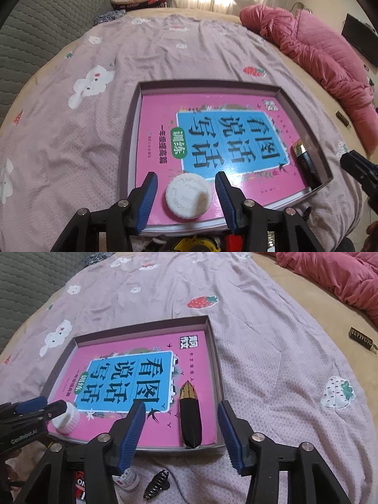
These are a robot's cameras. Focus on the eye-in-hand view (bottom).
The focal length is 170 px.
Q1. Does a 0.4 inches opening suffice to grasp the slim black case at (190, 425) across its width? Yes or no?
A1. no

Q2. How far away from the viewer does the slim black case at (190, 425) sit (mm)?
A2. 174 millimeters

